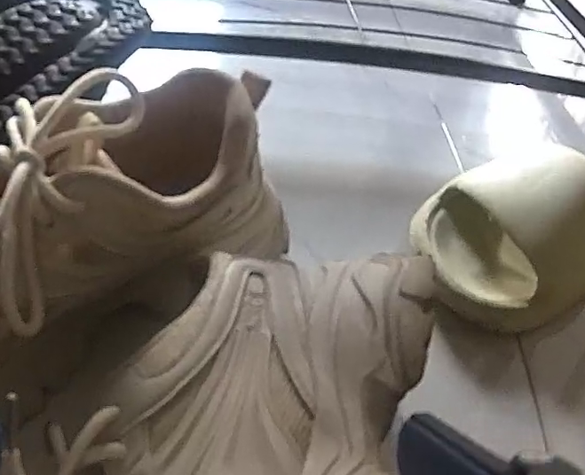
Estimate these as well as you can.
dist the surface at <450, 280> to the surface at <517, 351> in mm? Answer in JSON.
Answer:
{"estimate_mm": 56}
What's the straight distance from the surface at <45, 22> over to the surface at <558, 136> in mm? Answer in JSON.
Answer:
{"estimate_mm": 411}
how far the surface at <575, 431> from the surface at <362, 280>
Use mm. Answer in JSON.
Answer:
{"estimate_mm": 163}
